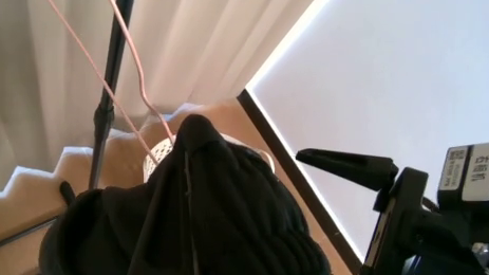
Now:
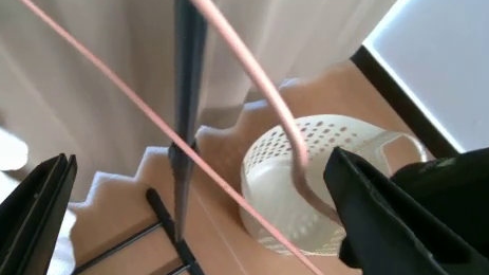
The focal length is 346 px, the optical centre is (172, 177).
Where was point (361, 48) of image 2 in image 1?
[244, 90]
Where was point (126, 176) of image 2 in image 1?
[44, 171]
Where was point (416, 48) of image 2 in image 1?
[278, 94]
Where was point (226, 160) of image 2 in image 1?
[133, 164]
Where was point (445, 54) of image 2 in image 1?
[295, 101]
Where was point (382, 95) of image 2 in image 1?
[258, 128]
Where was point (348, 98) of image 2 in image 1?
[232, 127]
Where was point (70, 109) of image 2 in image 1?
[5, 93]
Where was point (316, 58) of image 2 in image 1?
[209, 92]
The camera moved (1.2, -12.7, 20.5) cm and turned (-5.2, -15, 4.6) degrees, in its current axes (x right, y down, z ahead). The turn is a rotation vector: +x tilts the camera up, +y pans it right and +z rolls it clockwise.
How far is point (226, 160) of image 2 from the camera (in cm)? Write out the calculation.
Same point in image 1: (133, 164)
Lens distortion: small
Corrected for the turn = (133, 164) rotated by (5.2, 15, -4.6) degrees = (222, 132)
Disparity in y = 132 − 160 = -28 px
Pixels from centre = 132 − 177 = -45 px
Depth = (focal length × move down − pixels from centre × move ahead) ÷ disparity = (346 × (-12.7) − (-45) × 20.5) ÷ (-28) = (-4394.2 − (-922.5)) ÷ (-28) = -3471.7 ÷ (-28) = 124.0 cm
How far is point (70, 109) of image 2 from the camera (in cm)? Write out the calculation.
Same point in image 1: (5, 93)
Lens distortion: small
Corrected for the turn = (5, 93) rotated by (5.2, 15, -4.6) degrees = (97, 77)
Disparity in y = 77 − 109 = -32 px
Pixels from centre = 77 − 177 = -100 px
Depth = (focal length × move down − pixels from centre × move ahead) ÷ disparity = (346 × (-12.7) − (-100) × 20.5) ÷ (-32) = (-4394.2 − (-2050)) ÷ (-32) = -2344.2 ÷ (-32) = 73.3 cm
